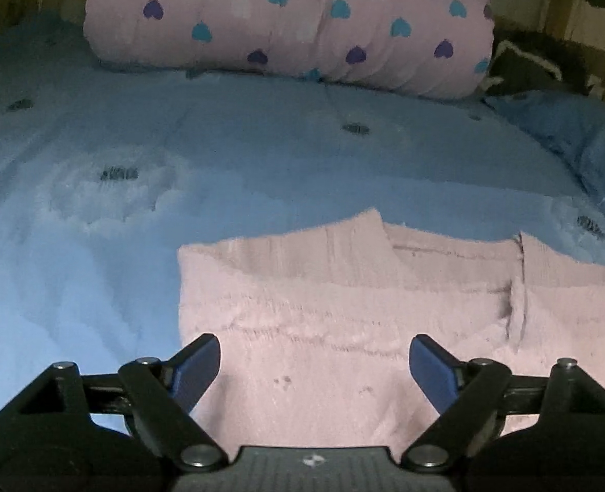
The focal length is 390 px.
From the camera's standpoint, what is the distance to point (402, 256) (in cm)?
32.1

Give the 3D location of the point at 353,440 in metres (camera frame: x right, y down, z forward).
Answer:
(0.025, 0.096, 0.173)

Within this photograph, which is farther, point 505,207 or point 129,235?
point 505,207

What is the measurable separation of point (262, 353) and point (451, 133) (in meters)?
0.59

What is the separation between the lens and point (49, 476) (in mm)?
45

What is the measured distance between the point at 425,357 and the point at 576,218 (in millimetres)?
465

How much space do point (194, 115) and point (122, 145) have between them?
0.13 m

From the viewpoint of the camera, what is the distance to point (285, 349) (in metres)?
0.20

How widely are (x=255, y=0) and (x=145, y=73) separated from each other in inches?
10.54

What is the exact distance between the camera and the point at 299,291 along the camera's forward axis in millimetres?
236

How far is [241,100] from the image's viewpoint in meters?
0.60

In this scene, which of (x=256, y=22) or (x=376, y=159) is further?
(x=256, y=22)

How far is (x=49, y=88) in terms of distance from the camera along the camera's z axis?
1.949 ft

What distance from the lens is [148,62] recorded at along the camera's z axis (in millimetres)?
680

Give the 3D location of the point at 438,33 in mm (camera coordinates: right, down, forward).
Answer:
(265, -422, 646)

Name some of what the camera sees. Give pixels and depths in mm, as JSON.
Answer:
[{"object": "pink knit sweater", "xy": [366, 319], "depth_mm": 230}, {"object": "blue bedspread", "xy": [59, 247], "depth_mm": 275}]

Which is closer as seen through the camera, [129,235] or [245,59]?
[129,235]

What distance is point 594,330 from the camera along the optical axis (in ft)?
0.86
